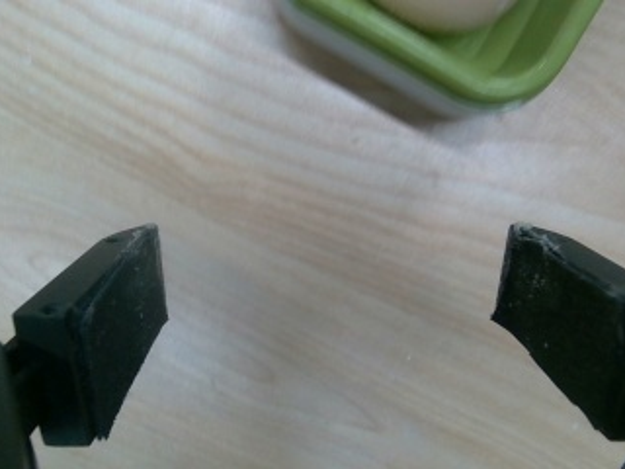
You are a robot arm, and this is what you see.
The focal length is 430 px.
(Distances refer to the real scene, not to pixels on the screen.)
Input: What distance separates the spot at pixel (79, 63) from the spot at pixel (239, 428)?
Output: Just about 15.2 cm.
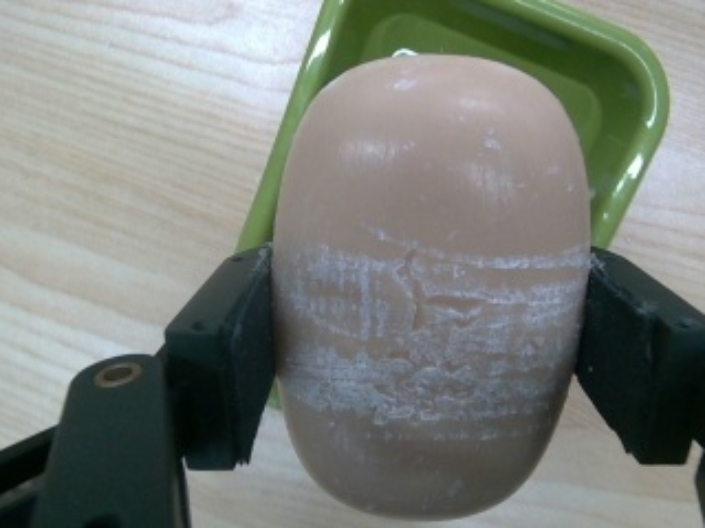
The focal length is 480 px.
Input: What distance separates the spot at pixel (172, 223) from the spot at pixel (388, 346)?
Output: Just about 12.1 cm.
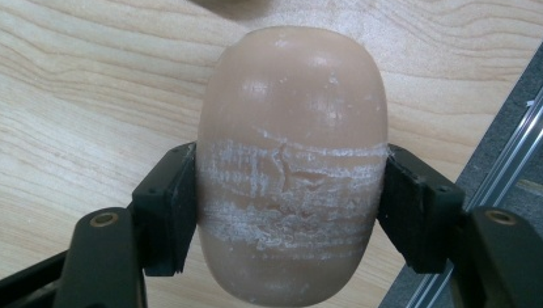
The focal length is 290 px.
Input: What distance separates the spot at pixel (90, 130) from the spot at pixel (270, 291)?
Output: Just about 11.8 cm.
